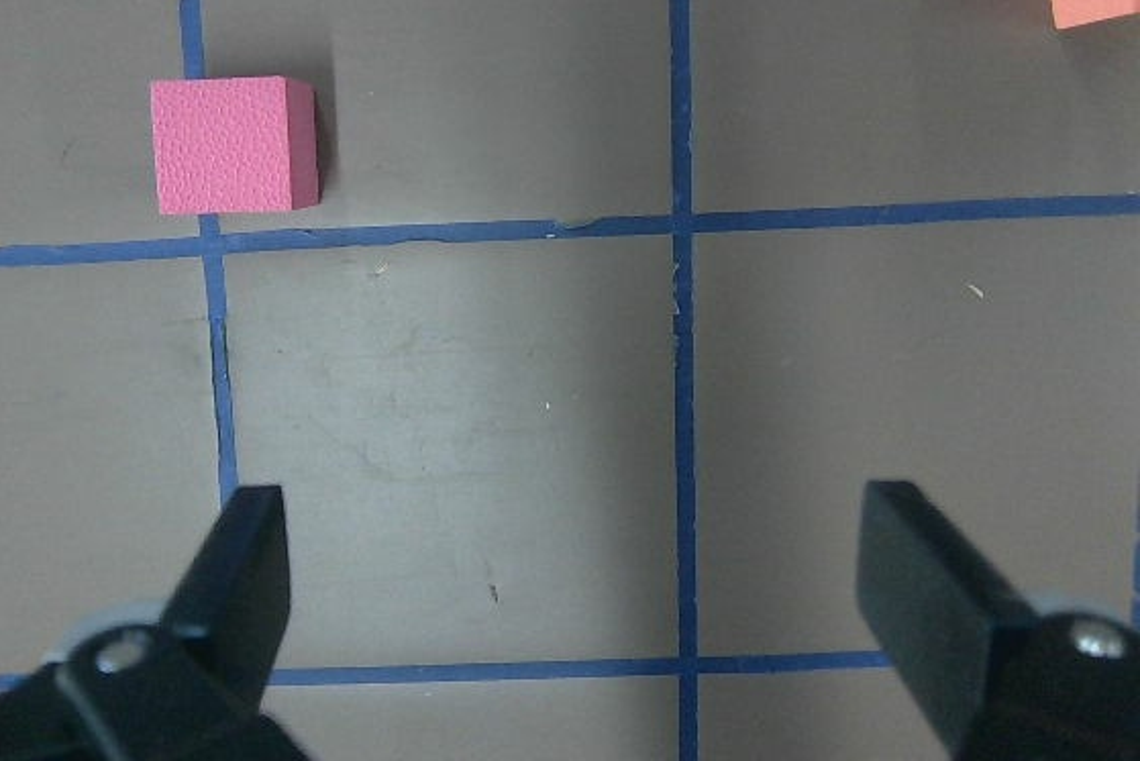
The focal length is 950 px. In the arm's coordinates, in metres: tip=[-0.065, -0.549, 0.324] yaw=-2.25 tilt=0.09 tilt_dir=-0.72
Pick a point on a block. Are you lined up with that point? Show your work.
Block: at (231, 137)
Where the gripper would land: (540, 267)
Error right in the picture: about -0.135 m
Error up in the picture: about 0.066 m
Picture right, in the arm's axes = (cos(yaw), sin(yaw)) = (cos(-2.25), sin(-2.25)) = (-0.628, -0.778)
Picture up, in the arm's axes = (-sin(yaw), cos(yaw)) = (0.778, -0.628)
Move = error right * picture right + error up * picture up = -0.135 * (-0.628, -0.778) + 0.066 * (0.778, -0.628) = (0.136, 0.064) m
Goal = tip + move = (-0.065, -0.549) + (0.136, 0.064) = (0.071, -0.485) m
Distance to move = sqrt(0.136^2 + 0.064^2) = 0.150 m
Lined up (within 0.02 m)? 0.150 >= 0.02, so no
